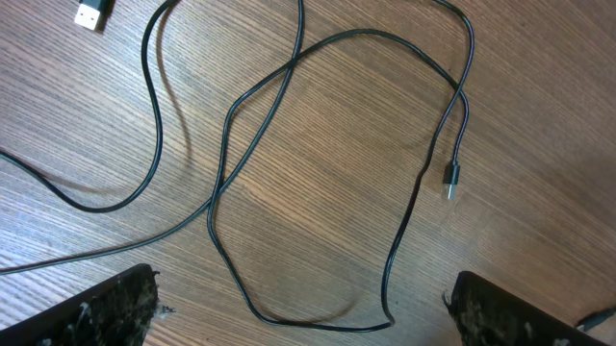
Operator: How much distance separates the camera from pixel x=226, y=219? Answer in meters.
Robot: About 0.241 m.
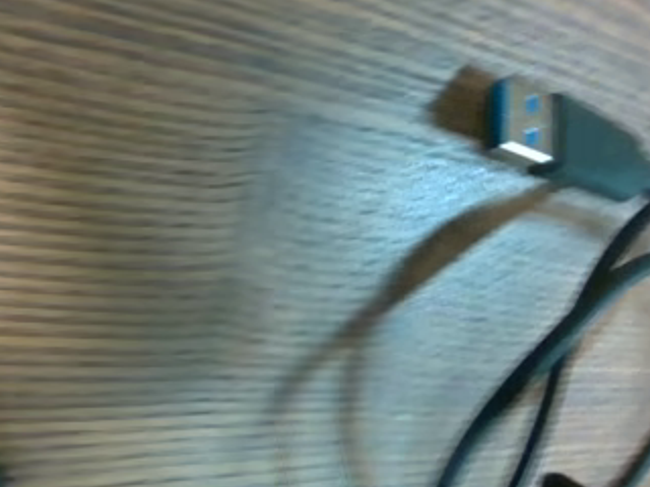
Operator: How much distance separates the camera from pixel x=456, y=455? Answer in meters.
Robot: About 0.149 m.
